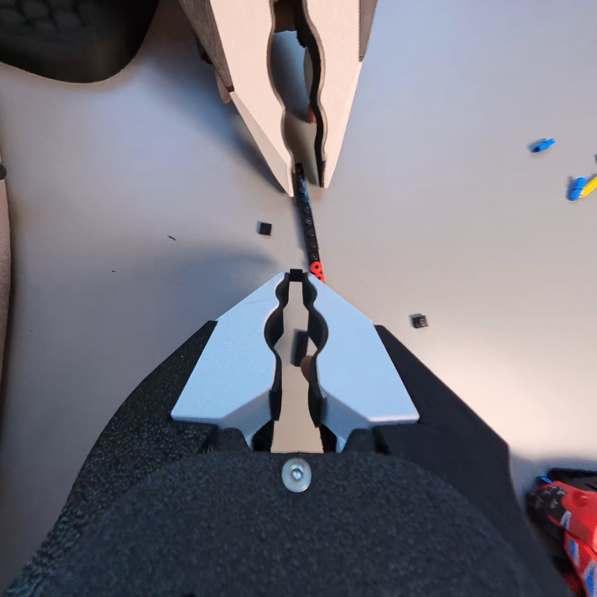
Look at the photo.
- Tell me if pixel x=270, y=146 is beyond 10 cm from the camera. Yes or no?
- Yes.
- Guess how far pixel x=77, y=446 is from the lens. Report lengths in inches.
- 6.5 in.
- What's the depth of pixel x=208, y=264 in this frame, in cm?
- 17.6 cm.
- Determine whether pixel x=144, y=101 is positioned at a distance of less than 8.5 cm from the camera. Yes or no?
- No.
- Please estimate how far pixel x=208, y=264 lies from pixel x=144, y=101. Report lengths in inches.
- 5.0 in.
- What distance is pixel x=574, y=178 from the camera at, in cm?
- 18.6 cm.
